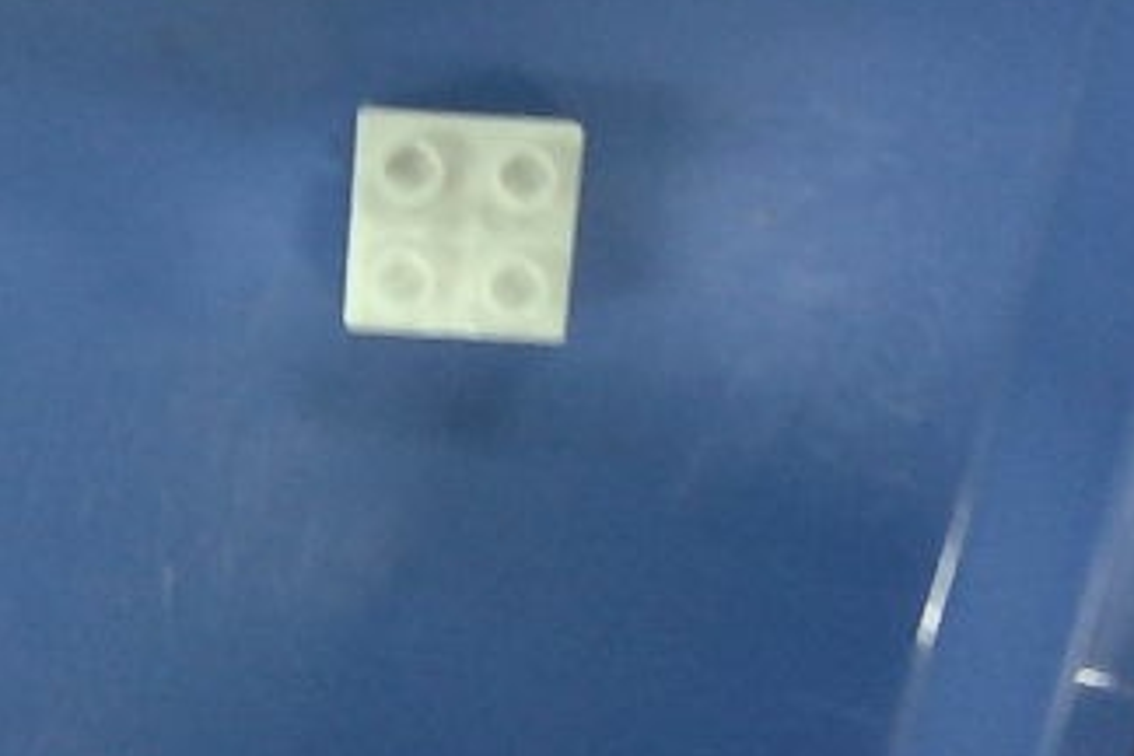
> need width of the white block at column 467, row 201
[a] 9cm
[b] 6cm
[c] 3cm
[c] 3cm
